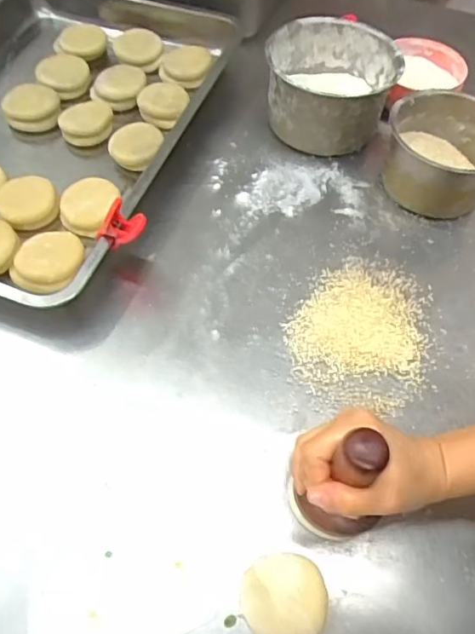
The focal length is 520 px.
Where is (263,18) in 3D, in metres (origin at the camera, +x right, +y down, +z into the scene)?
(0.036, -0.413, 0.718)

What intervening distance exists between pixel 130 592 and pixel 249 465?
126 mm

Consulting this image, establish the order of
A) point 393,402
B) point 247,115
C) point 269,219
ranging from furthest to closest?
1. point 247,115
2. point 269,219
3. point 393,402

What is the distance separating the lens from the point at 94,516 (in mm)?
393

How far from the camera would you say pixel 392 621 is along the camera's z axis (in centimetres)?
36.4

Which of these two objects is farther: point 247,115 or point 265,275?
point 247,115

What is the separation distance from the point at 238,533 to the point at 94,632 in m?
0.118

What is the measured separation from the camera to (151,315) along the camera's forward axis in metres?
0.493

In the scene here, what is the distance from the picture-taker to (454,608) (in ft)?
1.200

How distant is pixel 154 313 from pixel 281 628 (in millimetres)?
282

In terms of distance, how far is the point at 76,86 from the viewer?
2.115 feet

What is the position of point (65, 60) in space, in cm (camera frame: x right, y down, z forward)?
(-21.5, -32.0, 64.6)

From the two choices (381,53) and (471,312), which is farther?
(381,53)

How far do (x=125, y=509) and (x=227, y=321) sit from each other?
0.616ft

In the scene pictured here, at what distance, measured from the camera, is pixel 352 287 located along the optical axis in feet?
1.650

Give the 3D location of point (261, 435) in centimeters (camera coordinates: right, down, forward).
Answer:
(2.0, 9.9, 43.3)

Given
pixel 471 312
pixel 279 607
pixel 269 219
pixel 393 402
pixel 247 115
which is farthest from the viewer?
pixel 247 115

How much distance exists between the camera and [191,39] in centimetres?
69.3

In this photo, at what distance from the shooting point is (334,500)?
32.2 centimetres

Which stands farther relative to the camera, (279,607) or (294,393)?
(294,393)

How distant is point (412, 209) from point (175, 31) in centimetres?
40.8

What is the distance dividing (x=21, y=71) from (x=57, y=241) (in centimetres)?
30.5

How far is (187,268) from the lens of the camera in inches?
20.59
